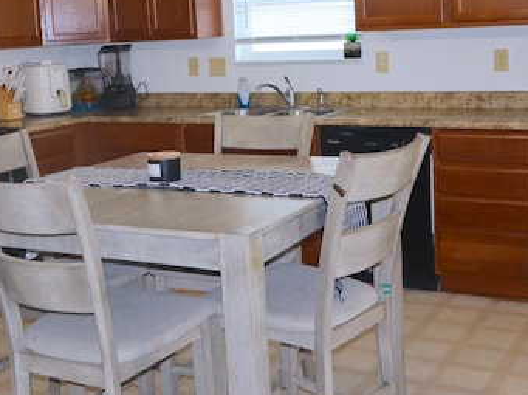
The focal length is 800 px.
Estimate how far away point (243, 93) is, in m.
4.891
